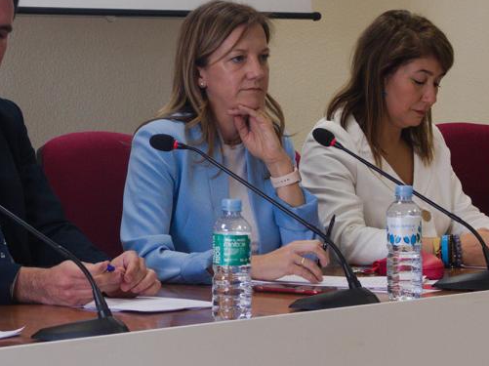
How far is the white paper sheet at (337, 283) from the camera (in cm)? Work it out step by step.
Edges: (276, 283), (387, 284)
Real size ≈ 22.1 cm
Size in the image = √((387 − 276)² + (284 − 283)²) = 111 px
Focal length ≈ 1220 px
Distance = focal length × real size / size in the image = 1220 × 22.1 / 111 = 242.9 cm
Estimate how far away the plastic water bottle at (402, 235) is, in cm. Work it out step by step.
Edges: (403, 184), (405, 300)
Real size ≈ 20.7 cm
Size in the image = √((405 − 403)² + (300 − 184)²) = 116 px
Distance = focal length × real size / size in the image = 1220 × 20.7 / 116 = 217.7 cm
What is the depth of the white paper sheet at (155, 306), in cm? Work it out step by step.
Edges: (85, 305), (211, 304)
Real size ≈ 22.0 cm
Size in the image = √((211 − 85)² + (305 − 304)²) = 126 px
Distance = focal length × real size / size in the image = 1220 × 22.0 / 126 = 213.0 cm
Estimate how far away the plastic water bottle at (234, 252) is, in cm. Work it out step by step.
Edges: (232, 198), (232, 319)
Real size ≈ 20.0 cm
Size in the image = 319 − 198 = 121 px
Distance = focal length × real size / size in the image = 1220 × 20.0 / 121 = 201.7 cm
